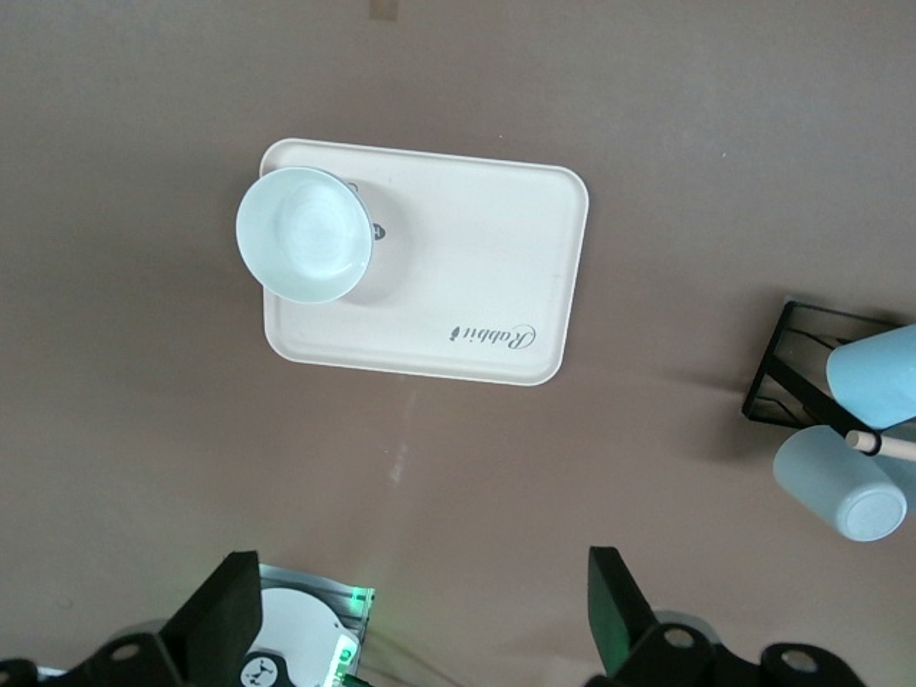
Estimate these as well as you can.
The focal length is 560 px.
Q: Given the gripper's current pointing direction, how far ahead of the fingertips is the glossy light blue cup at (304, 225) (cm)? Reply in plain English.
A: Along where the gripper points, the separation between its tips and the glossy light blue cup at (304, 225) is 37.2cm.
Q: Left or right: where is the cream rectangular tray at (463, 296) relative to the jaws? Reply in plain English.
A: The lateral correction needed for the cream rectangular tray at (463, 296) is to the right.
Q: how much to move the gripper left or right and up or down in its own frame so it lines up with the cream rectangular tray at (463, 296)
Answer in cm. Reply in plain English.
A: To center the cream rectangular tray at (463, 296) on the tool axis, the gripper moves 1.0cm to the right and 8.0cm up.
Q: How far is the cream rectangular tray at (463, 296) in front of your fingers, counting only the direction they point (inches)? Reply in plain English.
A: In the pointing direction, the distance still to close between the jaws and the cream rectangular tray at (463, 296) is 15.8in.
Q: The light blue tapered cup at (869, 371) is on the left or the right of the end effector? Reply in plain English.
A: Measured against the claw, the light blue tapered cup at (869, 371) lies right.
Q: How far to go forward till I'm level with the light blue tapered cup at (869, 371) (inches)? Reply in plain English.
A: The approach depth from the fingertips to the light blue tapered cup at (869, 371) is about 10.9in.
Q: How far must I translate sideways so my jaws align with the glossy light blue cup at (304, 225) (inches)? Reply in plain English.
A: To line the gripper up with the glossy light blue cup at (304, 225), it needs to move 5.5in to the left.
